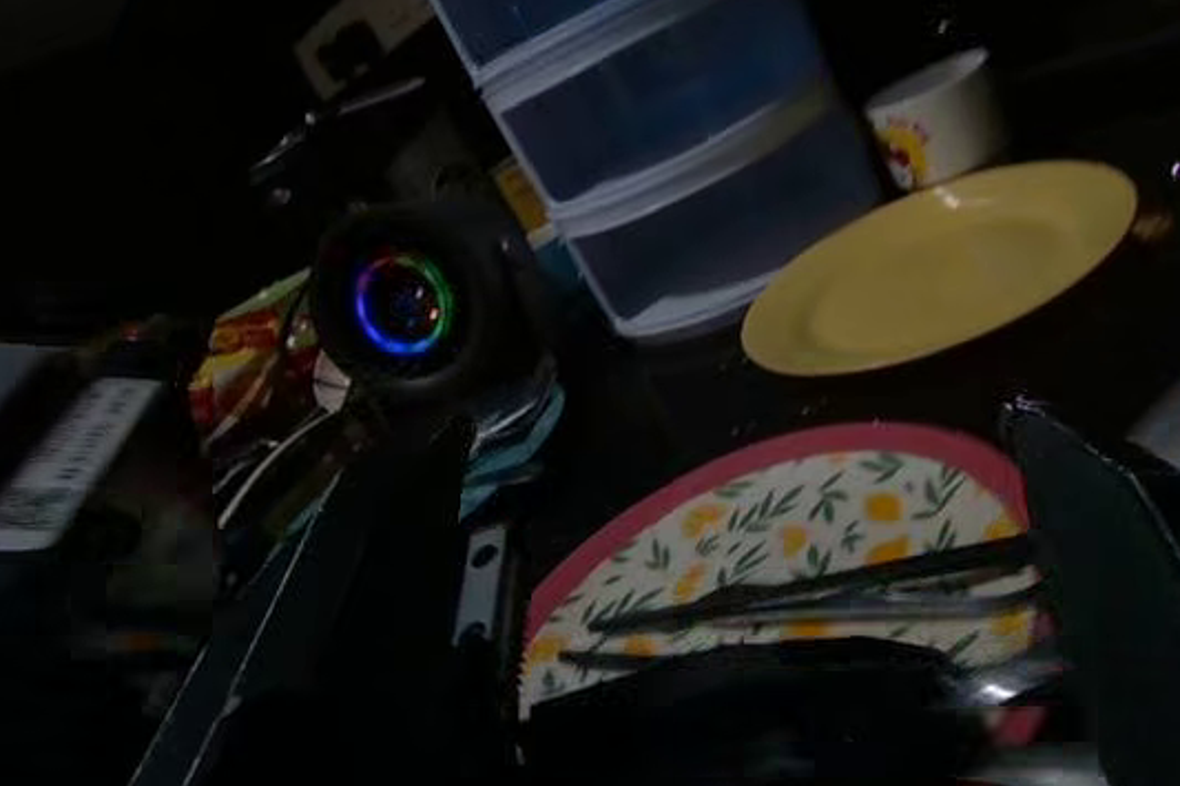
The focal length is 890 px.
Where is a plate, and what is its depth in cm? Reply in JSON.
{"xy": [975, 251], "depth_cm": 50.6}
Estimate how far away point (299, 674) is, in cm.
6.5
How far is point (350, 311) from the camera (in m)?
0.64
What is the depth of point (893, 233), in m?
0.56
